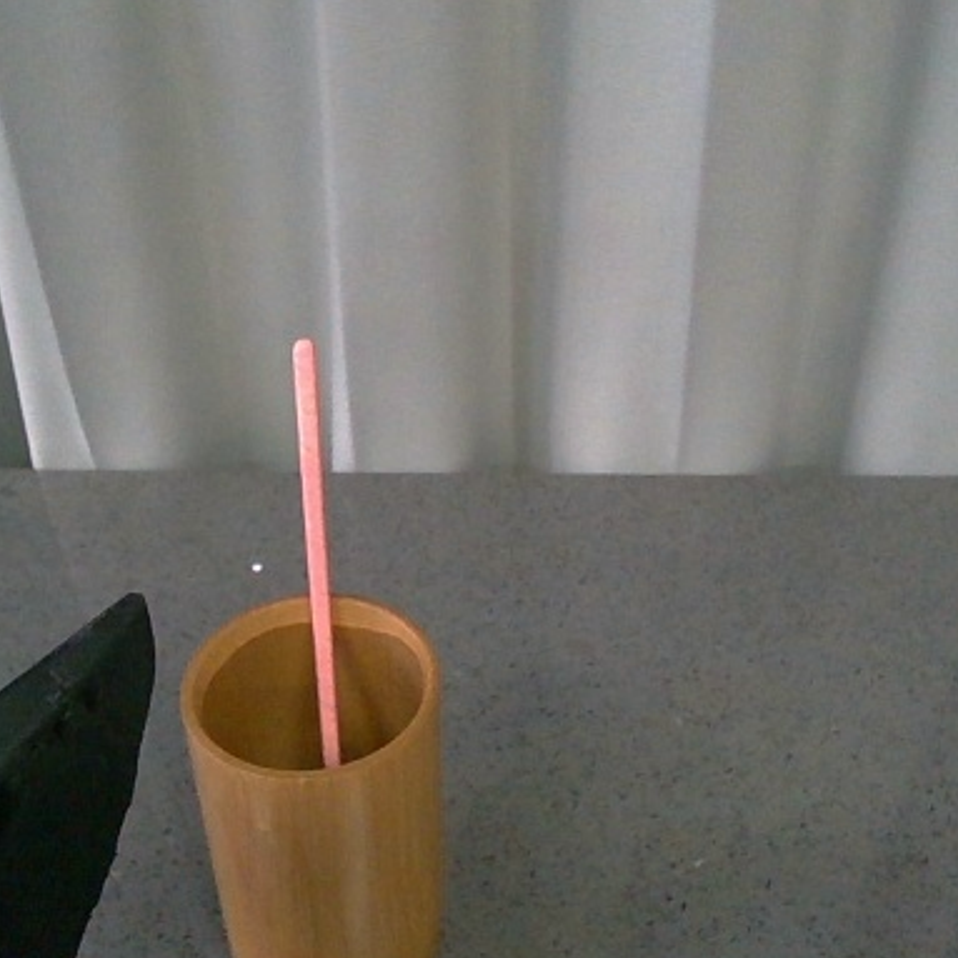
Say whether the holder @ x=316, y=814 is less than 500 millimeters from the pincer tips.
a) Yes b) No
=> a)
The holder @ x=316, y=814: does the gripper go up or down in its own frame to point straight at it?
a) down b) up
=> a)
